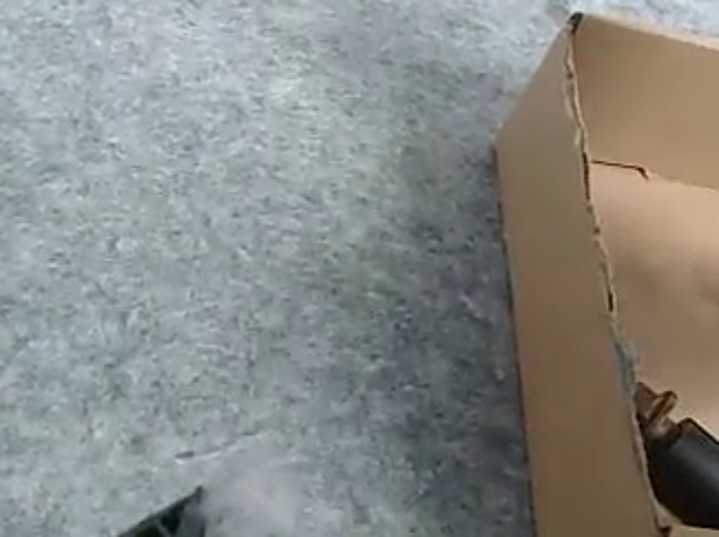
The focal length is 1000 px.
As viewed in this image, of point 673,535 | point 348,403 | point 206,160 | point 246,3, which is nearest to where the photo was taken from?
point 673,535

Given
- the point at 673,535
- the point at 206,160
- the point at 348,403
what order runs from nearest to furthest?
the point at 673,535
the point at 348,403
the point at 206,160

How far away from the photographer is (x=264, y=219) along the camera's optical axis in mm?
280

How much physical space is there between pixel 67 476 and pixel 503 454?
111 millimetres

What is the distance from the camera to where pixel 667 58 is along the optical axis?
296mm

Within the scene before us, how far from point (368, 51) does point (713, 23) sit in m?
0.147

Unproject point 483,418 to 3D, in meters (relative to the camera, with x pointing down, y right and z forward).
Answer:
(0.040, 0.033, 0.264)

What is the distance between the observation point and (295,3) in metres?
0.336

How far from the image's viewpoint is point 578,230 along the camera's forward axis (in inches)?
10.02

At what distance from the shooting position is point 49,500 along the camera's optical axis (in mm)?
214

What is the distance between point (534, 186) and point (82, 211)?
12.3cm

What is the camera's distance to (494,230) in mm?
305

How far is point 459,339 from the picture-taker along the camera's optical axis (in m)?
0.277

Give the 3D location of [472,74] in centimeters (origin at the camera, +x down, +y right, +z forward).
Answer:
(-6.4, 3.7, 34.3)

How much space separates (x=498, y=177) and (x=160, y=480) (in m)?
0.146

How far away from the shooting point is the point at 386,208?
0.297 meters

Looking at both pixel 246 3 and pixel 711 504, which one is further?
pixel 246 3

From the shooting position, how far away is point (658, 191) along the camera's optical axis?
333 mm

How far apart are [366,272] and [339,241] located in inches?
0.48

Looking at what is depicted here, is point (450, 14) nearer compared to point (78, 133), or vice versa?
point (78, 133)

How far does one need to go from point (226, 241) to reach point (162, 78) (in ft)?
0.197

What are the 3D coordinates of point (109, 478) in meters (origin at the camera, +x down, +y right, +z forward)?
(0.048, -0.057, 0.222)

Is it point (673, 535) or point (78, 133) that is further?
point (78, 133)
